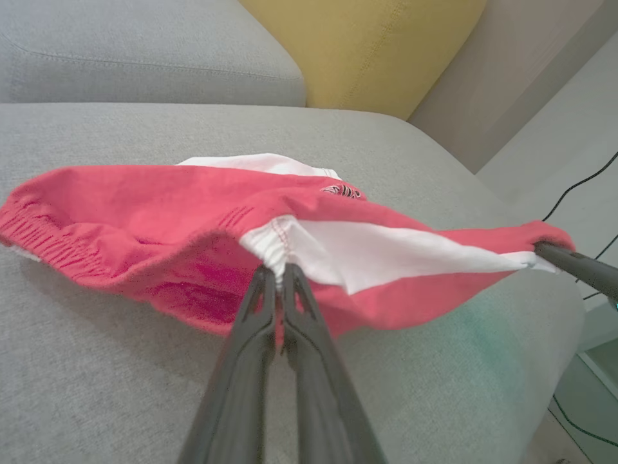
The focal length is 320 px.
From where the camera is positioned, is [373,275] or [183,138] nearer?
[373,275]

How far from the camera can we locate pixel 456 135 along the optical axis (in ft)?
2.834

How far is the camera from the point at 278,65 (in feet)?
2.219

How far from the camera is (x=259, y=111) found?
1.454 feet

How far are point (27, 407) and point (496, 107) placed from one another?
95.5 cm

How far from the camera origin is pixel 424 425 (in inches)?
9.12

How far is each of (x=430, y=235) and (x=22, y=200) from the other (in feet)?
0.723

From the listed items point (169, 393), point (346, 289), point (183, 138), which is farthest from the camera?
point (183, 138)

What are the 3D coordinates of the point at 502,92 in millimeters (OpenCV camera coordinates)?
(446, -323, 774)

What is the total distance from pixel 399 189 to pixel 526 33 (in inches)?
22.87

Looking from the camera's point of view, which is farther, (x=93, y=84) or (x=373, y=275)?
(x=93, y=84)

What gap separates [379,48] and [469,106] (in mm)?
312

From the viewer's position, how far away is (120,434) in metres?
0.141

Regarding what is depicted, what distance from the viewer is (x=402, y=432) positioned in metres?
0.218

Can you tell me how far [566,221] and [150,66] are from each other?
3.631 feet

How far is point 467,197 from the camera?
535mm

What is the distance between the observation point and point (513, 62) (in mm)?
745

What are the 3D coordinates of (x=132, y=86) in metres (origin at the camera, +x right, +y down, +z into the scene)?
(-0.271, -0.224, 0.462)

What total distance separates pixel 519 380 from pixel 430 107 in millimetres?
752

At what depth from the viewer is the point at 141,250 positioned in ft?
0.512

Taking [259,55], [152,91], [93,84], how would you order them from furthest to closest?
1. [259,55]
2. [152,91]
3. [93,84]

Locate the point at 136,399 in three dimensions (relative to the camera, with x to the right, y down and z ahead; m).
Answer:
(-0.091, 0.089, 0.153)

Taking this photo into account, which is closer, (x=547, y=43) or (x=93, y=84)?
(x=93, y=84)
